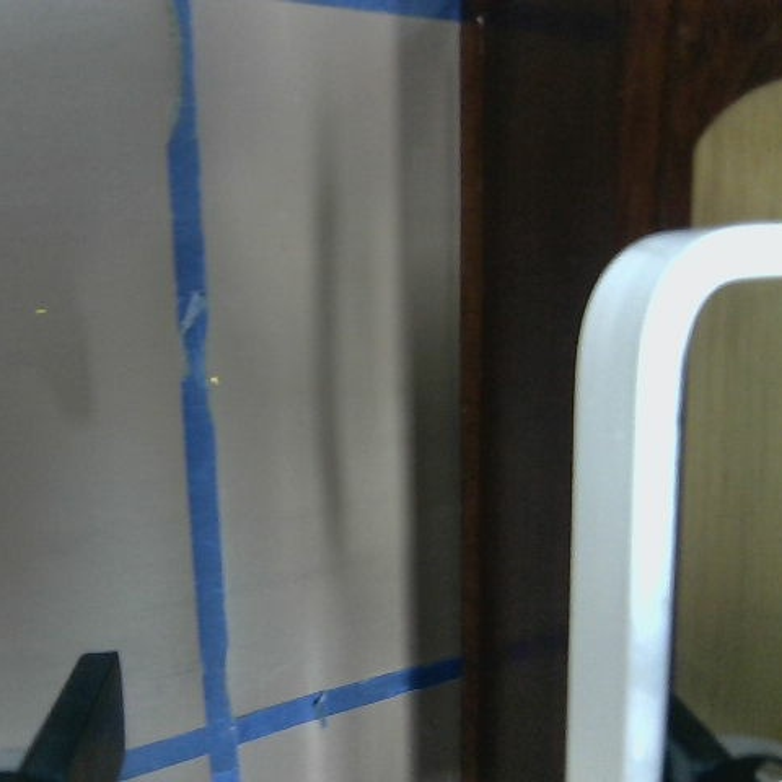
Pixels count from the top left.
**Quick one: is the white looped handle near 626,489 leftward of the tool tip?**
no

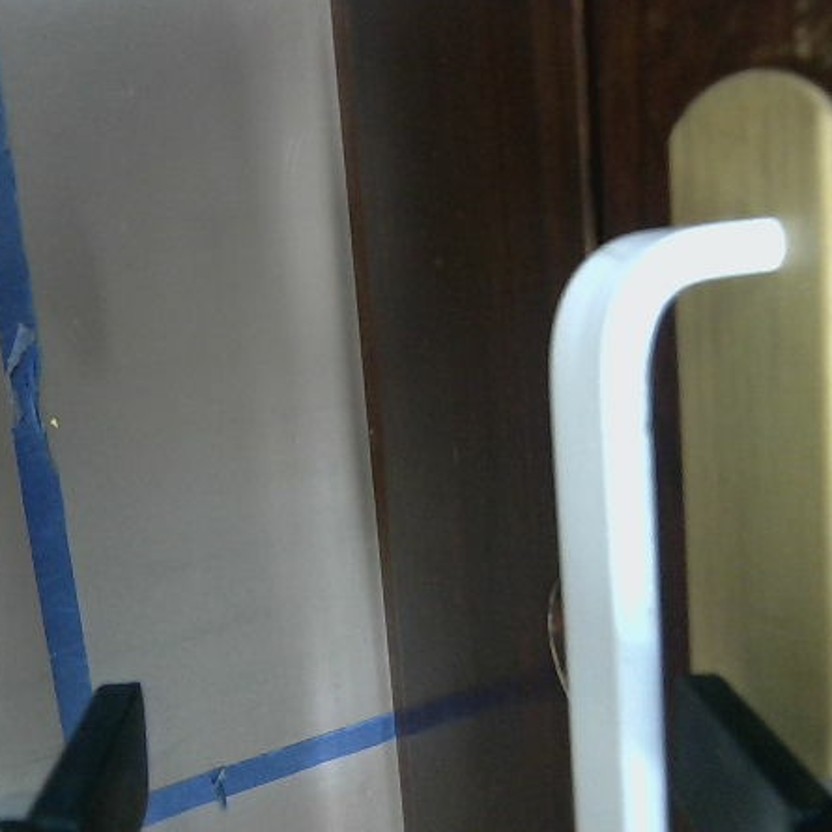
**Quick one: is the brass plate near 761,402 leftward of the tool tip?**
no

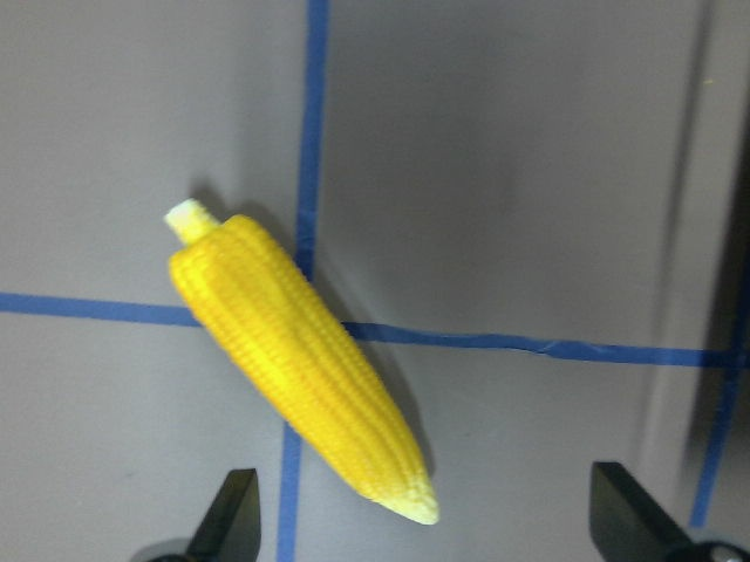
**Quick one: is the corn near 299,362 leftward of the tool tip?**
yes

